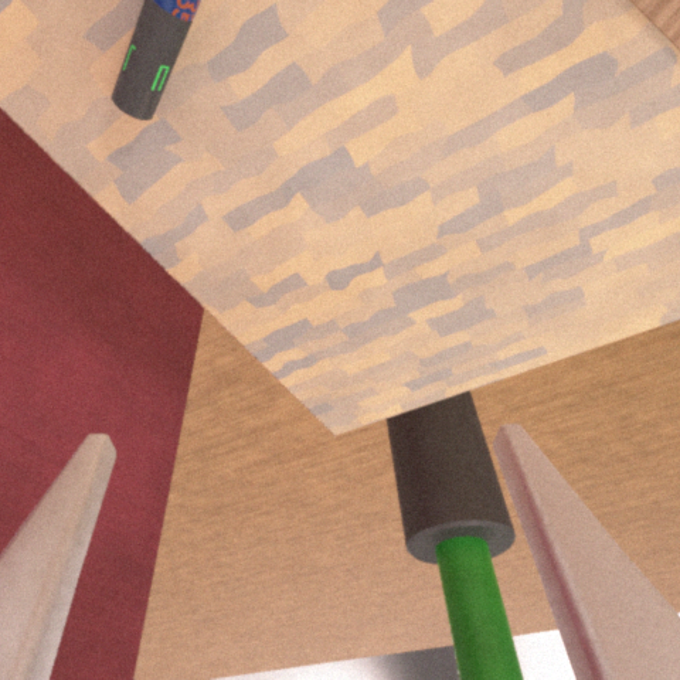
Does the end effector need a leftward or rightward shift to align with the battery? That's left.
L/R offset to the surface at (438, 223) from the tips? Just about 6.0 centimetres to the right.
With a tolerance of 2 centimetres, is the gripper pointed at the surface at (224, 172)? no
